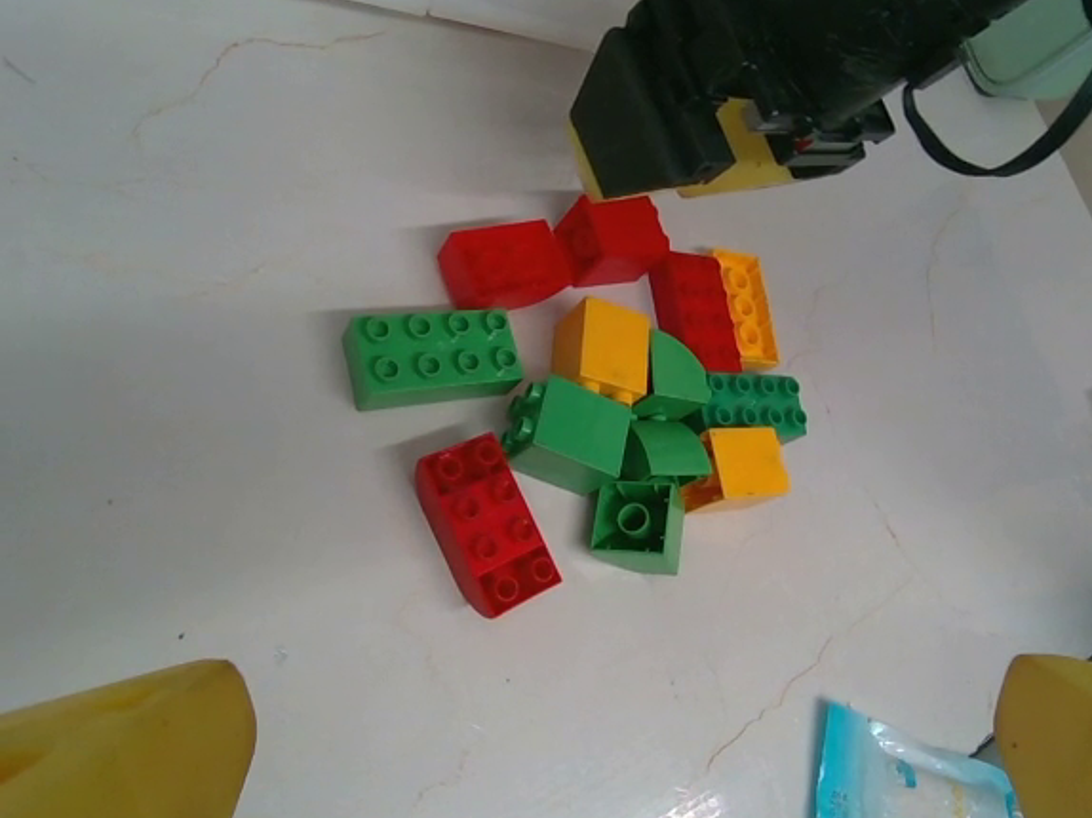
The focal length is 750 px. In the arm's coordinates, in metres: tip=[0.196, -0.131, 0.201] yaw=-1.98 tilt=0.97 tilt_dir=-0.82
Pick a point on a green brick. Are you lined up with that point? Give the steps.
Green brick: pixel (415, 358)
Going straight down, the gripper lands at: (333, 726)
Offset right in the picture ~ 0.008 m
Offset up in the picture ~ 0.128 m
Picture right, in the arm's axes = (cos(yaw), sin(yaw)) = (cos(-1.98), sin(-1.98)) = (-0.398, -0.917)
Picture up, in the arm's axes = (-sin(yaw), cos(yaw)) = (0.917, -0.398)
Move = offset right * picture right + offset up * picture up = 0.008 * (-0.398, -0.917) + 0.128 * (0.917, -0.398) = (0.114, -0.058) m
New position = tip + move = (0.196, -0.131) + (0.114, -0.058) = (0.310, -0.189) m
Distance to move = sqrt(0.114**2 + (-0.058)**2) = 0.128 m
Lined up (within 0.02 m)? 0.128 >= 0.02, so no
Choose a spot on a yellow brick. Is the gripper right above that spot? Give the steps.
Yellow brick: pixel (602, 343)
Going straight down, the gripper lands at: (333, 726)
Offset right in the picture ~ 0.080 m
Offset up in the picture ~ 0.147 m
Picture right, in the arm's axes = (cos(yaw), sin(yaw)) = (cos(-1.98), sin(-1.98)) = (-0.398, -0.917)
Picture up, in the arm's axes = (-sin(yaw), cos(yaw)) = (0.917, -0.398)
Move = offset right * picture right + offset up * picture up = 0.080 * (-0.398, -0.917) + 0.147 * (0.917, -0.398) = (0.103, -0.132) m
New position = tip + move = (0.196, -0.131) + (0.103, -0.132) = (0.299, -0.263) m
Distance to move = sqrt(0.103**2 + (-0.132)**2) = 0.167 m
Lined up (within 0.02 m)? 0.167 >= 0.02, so no
